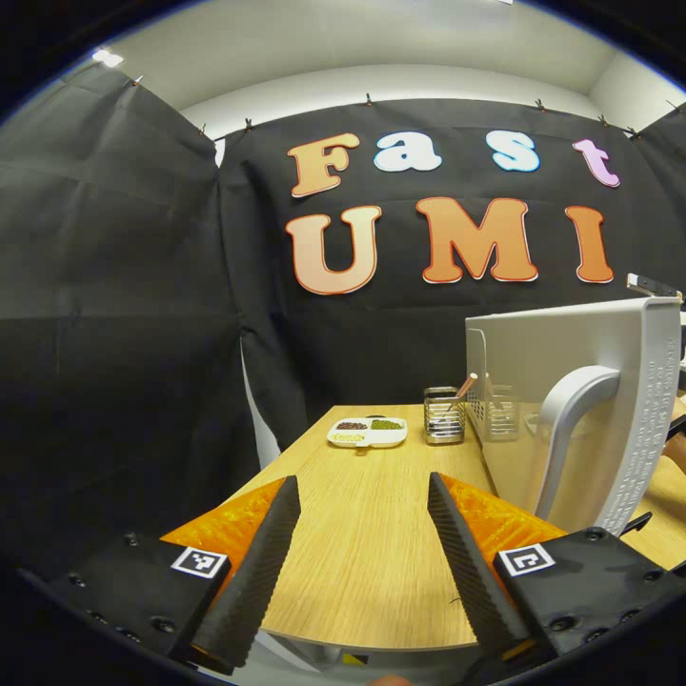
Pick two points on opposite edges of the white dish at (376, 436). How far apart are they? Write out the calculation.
Physical span ≈ 16.4 cm
Opposite edges: (328, 432), (406, 432)
Span in pixels = 406 - 328 = 78 px
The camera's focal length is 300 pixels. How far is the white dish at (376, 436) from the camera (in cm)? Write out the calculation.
Distance from the camera = focal length · physical span / span in pixels = 300 · 16.4 / 78 = 63.1 cm
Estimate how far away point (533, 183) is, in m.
0.758
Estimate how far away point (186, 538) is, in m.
0.074
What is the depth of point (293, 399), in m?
1.104
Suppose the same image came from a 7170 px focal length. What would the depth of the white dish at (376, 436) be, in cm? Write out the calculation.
Distance from the camera = focal length · physical span / span in pixels = 7170 · 16.4 / 78 = 1507.5 cm
